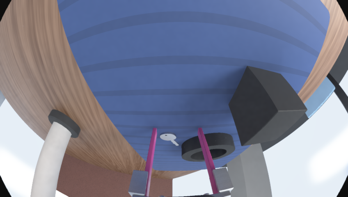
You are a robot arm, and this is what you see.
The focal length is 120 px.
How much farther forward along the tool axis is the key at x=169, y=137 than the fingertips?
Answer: 0.9 cm.
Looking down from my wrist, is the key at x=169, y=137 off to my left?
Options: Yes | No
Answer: Yes
